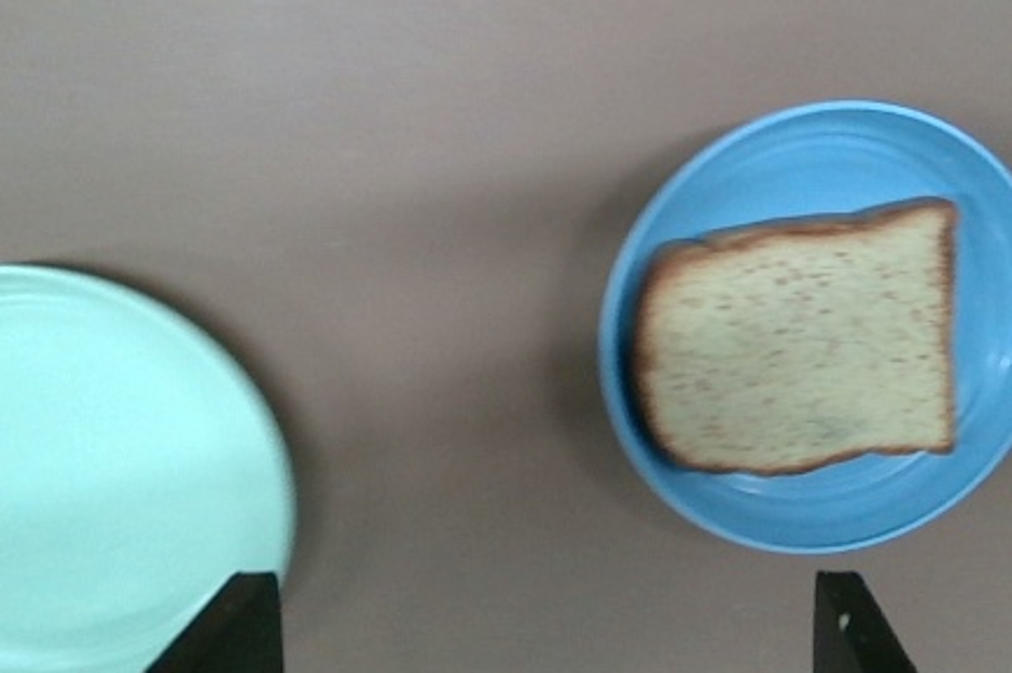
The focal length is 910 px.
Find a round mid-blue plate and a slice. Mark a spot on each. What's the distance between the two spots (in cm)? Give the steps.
Round mid-blue plate: pixel (826, 157), depth: about 38.4 cm
Slice: pixel (795, 337), depth: about 38.2 cm
Gap across the image: about 7.7 cm
Depth gap = 38.4 - 38.2 = 0.2 cm
Straight-line distance = sqrt(gap across the image^2 + depth gap^2) = sqrt(7.7^2 + 0.2^2) = 7.7 cm
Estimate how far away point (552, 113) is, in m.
0.37
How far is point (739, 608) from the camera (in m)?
0.43
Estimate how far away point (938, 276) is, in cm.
38.2
